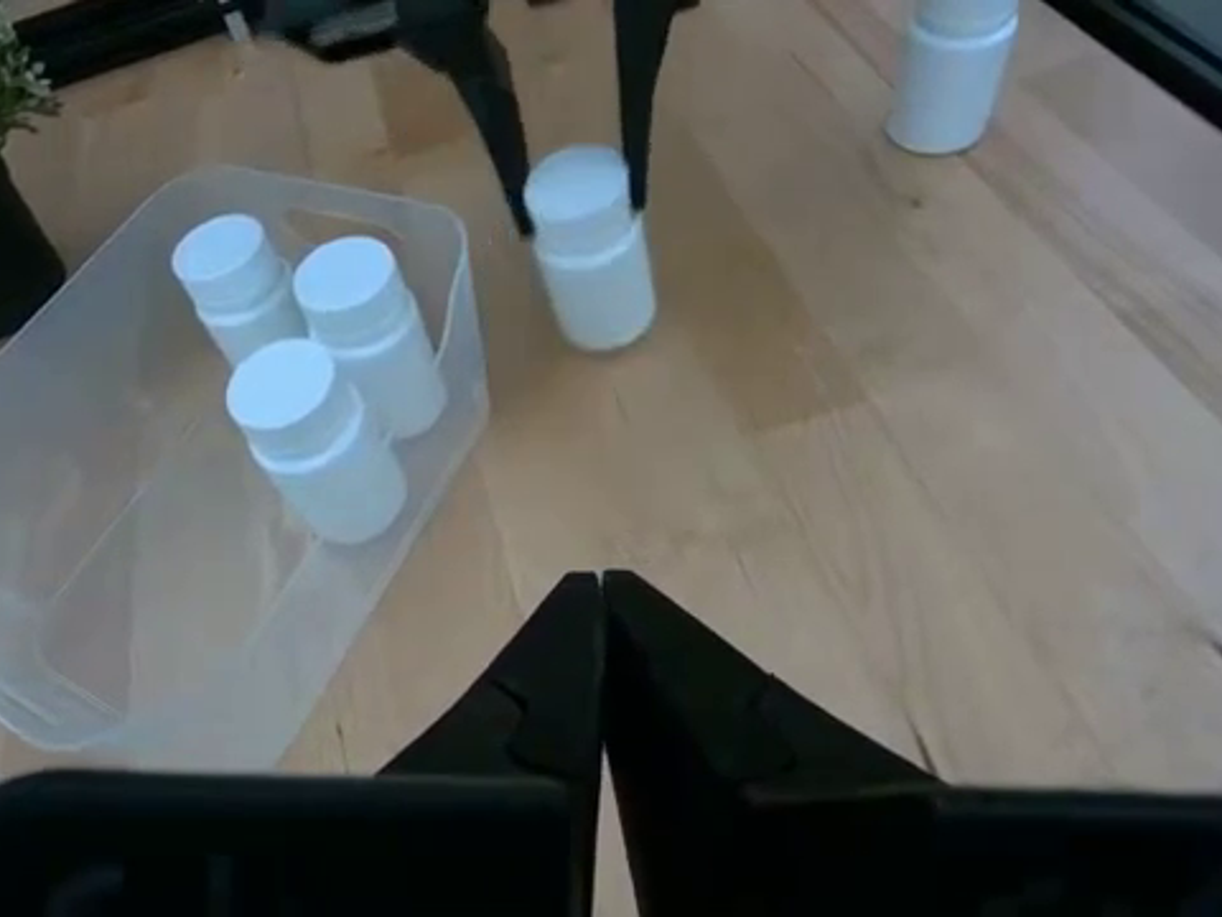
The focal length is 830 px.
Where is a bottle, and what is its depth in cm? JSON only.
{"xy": [299, 411], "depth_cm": 24.7}
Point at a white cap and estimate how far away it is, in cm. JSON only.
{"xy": [576, 192], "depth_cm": 27.6}
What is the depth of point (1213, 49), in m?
0.353
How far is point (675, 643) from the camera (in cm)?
8.2
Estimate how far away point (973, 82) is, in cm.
32.7
